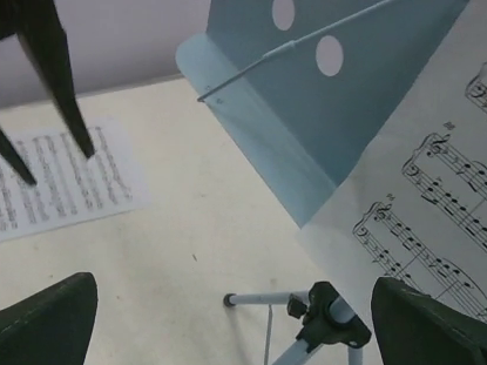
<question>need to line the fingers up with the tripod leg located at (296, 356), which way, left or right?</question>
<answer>Pretty sure it's right.</answer>
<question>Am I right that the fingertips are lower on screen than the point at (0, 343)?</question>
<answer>No.</answer>
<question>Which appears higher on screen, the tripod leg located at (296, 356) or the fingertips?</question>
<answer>In the picture, the fingertips appear higher than the tripod leg located at (296, 356).</answer>
